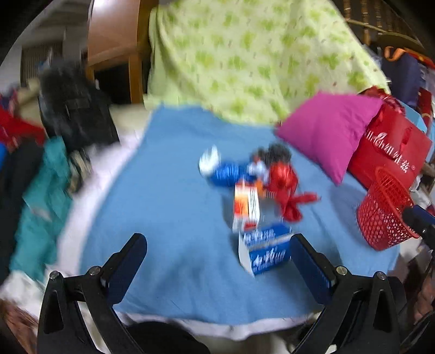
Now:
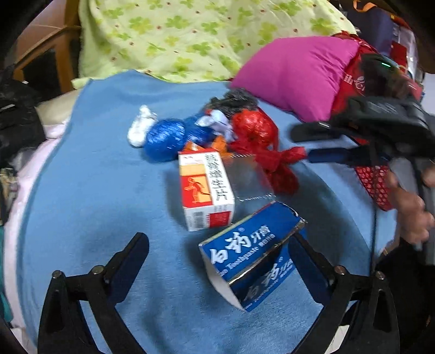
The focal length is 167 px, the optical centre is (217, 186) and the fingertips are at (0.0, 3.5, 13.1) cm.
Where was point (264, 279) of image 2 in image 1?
[265, 254]
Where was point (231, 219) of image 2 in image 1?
[256, 226]
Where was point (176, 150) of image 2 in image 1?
[233, 182]
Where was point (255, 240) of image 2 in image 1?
[265, 234]
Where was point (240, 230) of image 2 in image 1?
[259, 229]
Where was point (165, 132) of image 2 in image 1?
[228, 170]
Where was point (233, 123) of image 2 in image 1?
[269, 172]
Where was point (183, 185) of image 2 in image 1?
[235, 204]
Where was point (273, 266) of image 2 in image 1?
[271, 249]
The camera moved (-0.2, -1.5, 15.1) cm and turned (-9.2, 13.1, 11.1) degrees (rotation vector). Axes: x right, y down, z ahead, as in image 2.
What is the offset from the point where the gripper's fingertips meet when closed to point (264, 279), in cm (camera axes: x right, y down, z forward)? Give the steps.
Match in image 1: (265, 254)
Lens distortion: large, but it mostly cancels out here
Without the rotation = (265, 254) rotated by (9.2, -13.1, -11.1) degrees = (233, 216)
Shift in y = 216 - 279 = -63 px
Pixels from centre = 216 - 186 = 30 px
Depth = (focal length · move down - pixels from centre · move ahead) / shift = (167 · (-1.5) - 30 · 15.1) / (-63) = (-250.5 - 453) / (-63) = -703.5 / (-63) = 11.2 cm
Right of the camera ≈ 3.7 cm
Down from the camera ≈ 7.2 cm
From the fingertips = (right, down, depth) - fingertips = (3.7, 7.2, 11.2) - (0.0, 3.5, 13.1) = (3.7, 3.7, -1.9) cm
Between the fingers? no
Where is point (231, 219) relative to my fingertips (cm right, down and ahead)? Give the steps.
Match in image 1: (256, 226)
Lens distortion: too large to triangulate
Estimated depth ≈ 17.1 cm
Right of the camera = (x - centre x) · depth / focal length = (231 - 217) · 17.1 / 167 = 1.4 cm
Down from the camera = (y - centre y) · depth / focal length = (219 - 186) · 17.1 / 167 = 3.4 cm
From the fingertips = (right, down, depth) - fingertips = (1.4, 3.4, 17.1) - (0.0, 3.5, 13.1) = (1.4, -0.1, 4.0) cm
Between the fingers? no
